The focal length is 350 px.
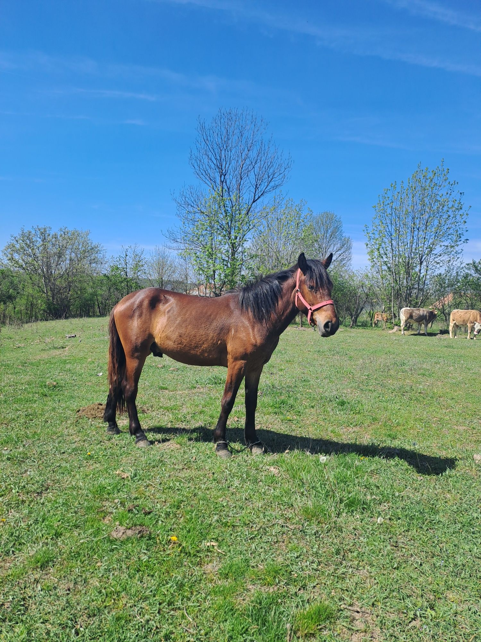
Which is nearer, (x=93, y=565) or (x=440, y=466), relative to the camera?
(x=93, y=565)

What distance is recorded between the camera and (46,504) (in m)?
3.29

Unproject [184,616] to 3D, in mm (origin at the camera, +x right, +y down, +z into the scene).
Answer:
(-356, 1888, 2219)

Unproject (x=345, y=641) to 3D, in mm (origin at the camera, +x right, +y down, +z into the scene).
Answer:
(638, 1950, 2111)

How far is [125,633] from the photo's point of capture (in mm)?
2084

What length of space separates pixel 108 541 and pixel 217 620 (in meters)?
1.13

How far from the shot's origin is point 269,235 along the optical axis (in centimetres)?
3042

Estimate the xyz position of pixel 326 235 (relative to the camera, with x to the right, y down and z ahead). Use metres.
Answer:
(11.12, -10.99, 44.75)

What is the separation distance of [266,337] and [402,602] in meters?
2.83

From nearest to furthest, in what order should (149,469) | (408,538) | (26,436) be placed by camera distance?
(408,538)
(149,469)
(26,436)

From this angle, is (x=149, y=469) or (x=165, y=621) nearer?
(x=165, y=621)

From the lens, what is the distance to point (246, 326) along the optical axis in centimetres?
456

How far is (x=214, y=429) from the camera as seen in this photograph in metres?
5.57

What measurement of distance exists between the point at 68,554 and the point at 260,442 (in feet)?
8.97

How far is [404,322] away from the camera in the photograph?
26.8 metres

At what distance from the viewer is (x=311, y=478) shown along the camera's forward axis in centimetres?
384

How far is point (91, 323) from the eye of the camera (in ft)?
87.0

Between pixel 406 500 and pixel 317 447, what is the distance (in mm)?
1479

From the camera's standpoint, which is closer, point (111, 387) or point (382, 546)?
point (382, 546)

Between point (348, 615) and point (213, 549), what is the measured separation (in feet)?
3.54

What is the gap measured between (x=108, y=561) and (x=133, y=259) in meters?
35.0

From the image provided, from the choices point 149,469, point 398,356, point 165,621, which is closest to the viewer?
point 165,621

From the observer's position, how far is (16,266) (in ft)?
125
